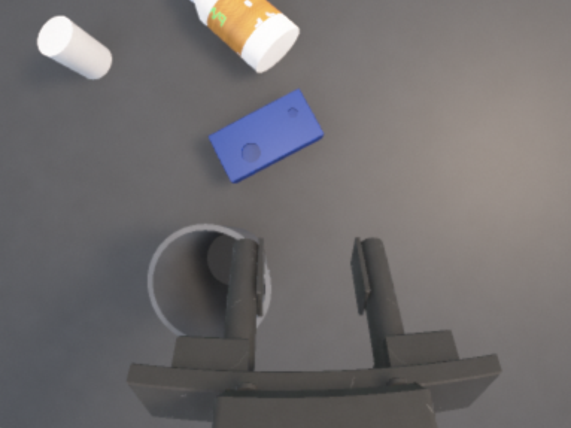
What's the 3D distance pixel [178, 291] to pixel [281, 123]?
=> about 129mm
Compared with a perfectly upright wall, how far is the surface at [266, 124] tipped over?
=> about 90°
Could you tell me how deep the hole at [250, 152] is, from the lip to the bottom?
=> about 5mm
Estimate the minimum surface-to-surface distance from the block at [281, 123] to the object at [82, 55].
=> about 111mm
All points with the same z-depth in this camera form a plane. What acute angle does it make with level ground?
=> about 3°
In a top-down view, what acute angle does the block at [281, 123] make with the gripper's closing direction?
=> about 28°
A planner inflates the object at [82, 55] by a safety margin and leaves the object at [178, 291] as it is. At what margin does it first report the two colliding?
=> about 152mm
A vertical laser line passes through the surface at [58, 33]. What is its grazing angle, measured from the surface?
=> about 90°
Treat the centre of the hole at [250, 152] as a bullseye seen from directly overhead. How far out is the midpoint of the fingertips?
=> about 58mm
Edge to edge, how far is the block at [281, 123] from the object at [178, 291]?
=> about 30mm
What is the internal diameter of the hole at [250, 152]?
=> about 13mm
